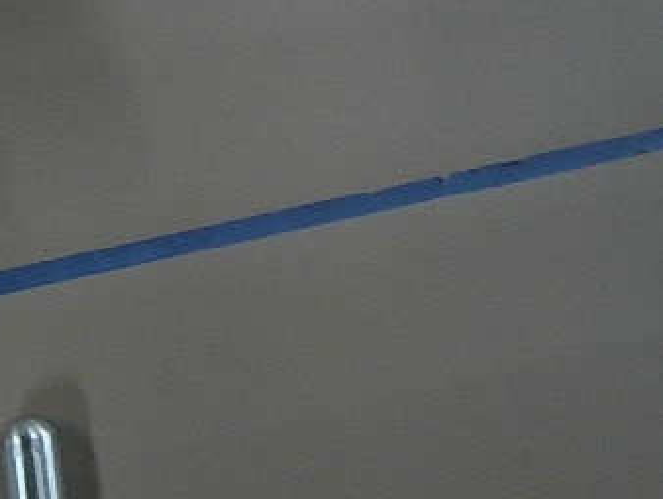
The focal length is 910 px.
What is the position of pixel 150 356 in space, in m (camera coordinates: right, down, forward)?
(-0.073, 0.043, 0.365)

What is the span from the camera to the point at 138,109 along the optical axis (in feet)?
1.217

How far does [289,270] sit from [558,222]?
0.382 ft

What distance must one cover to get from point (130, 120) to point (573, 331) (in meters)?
0.205

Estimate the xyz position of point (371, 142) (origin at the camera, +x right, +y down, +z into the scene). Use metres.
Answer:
(0.017, -0.045, 0.388)

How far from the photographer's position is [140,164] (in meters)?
0.370

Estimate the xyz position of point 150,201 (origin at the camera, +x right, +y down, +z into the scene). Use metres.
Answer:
(-0.074, -0.020, 0.369)

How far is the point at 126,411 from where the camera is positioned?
36.2 centimetres

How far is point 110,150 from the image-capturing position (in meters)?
0.368

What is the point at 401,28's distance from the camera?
39.4 centimetres

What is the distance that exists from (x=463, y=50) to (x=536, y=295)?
109 millimetres

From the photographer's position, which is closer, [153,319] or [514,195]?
[153,319]

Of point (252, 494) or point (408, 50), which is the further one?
point (408, 50)

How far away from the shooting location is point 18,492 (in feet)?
1.099

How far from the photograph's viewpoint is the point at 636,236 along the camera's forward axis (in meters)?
0.406

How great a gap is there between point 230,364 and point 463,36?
0.172m

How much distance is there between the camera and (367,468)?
378 mm

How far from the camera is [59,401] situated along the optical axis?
0.357 metres

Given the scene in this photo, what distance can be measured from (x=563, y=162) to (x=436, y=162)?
5.5cm

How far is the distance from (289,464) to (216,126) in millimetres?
141
